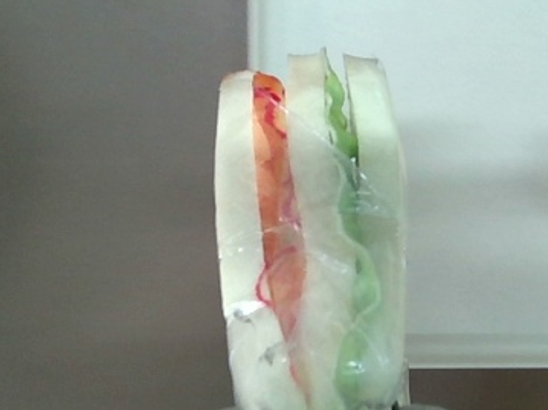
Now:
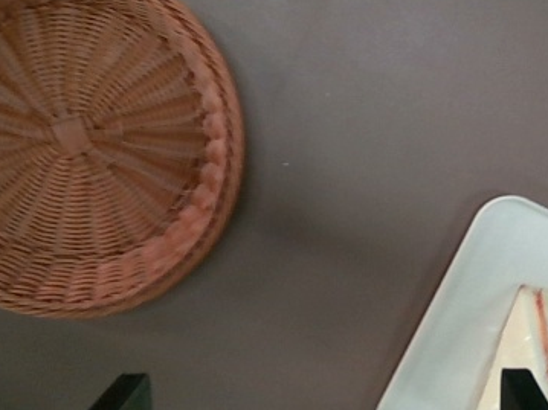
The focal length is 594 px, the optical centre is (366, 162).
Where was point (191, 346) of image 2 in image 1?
out of view
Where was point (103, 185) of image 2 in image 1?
out of view
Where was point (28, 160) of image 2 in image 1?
out of view
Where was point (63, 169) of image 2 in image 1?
out of view
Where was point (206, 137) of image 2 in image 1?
out of view
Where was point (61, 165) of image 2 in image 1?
out of view
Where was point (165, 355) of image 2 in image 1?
out of view
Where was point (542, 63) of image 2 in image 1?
out of view
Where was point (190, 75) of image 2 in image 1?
out of view
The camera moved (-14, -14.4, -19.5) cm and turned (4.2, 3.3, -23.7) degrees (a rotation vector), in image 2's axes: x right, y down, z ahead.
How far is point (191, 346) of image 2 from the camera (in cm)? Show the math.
In image 1: out of view, so can't triangulate
Depth by eye: about 54.2 cm
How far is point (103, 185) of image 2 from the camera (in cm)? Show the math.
In image 1: out of view, so can't triangulate
Depth by eye: about 50.8 cm
